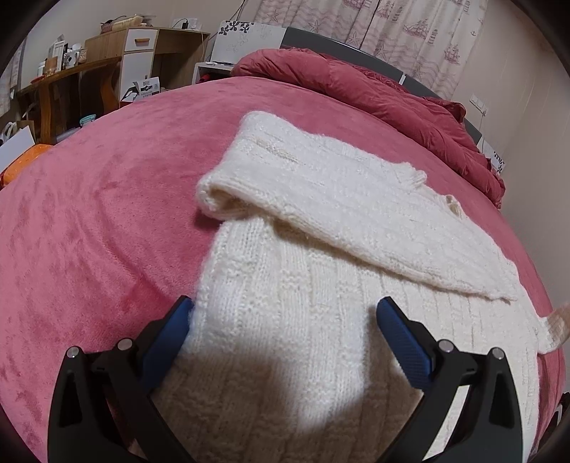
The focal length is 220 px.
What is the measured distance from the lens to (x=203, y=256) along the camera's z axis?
0.383 ft

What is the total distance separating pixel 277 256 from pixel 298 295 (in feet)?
0.074

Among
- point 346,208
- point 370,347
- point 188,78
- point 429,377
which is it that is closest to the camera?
point 429,377

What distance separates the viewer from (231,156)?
0.138 metres

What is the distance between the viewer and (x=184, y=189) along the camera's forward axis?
148 millimetres

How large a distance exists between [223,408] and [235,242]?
75 mm

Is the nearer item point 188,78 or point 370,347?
point 370,347

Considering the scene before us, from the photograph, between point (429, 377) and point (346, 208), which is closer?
point (429, 377)

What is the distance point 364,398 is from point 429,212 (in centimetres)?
19.3

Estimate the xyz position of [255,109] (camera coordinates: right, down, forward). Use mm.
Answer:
(-50, -205, 324)

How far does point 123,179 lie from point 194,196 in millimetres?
68

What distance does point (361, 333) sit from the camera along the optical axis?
9.8cm

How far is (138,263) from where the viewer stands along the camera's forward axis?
0.327 ft

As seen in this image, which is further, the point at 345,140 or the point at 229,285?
the point at 345,140

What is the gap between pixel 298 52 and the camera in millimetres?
763

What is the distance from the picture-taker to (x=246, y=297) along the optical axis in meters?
0.091

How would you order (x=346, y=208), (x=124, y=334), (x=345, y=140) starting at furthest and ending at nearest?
(x=345, y=140) > (x=346, y=208) > (x=124, y=334)

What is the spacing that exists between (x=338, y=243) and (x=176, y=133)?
0.211 metres

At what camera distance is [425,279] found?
129 millimetres

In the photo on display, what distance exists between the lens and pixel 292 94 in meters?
0.534

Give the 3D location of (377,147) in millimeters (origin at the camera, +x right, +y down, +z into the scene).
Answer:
(184, -170, 390)

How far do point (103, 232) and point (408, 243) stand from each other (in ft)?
0.679

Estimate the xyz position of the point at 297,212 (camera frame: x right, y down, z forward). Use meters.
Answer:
(0.006, -0.010, 0.116)
